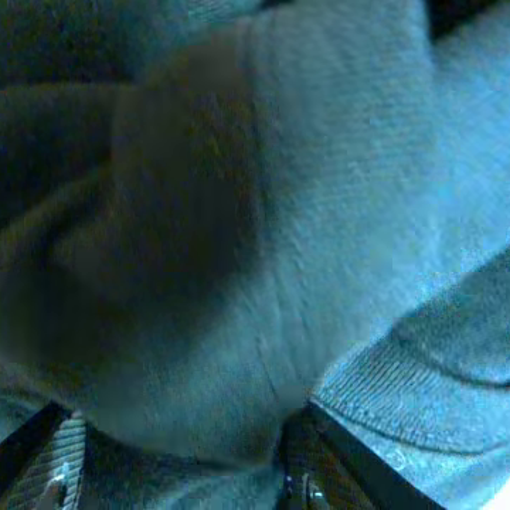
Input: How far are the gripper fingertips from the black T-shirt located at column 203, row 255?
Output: About 37 mm straight-line.
